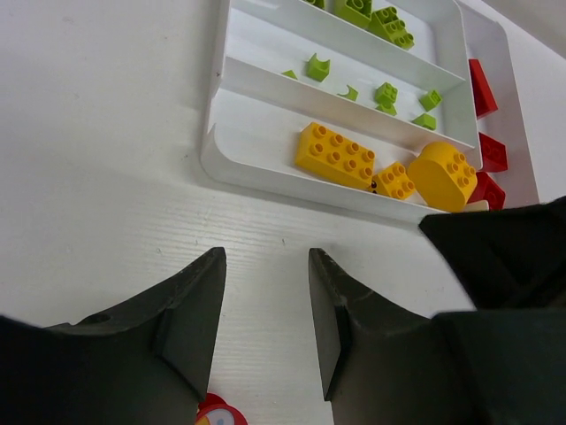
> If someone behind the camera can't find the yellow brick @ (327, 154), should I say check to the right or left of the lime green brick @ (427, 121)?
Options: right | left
left
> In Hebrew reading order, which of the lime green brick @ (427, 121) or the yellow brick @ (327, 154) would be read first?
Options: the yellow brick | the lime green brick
the lime green brick
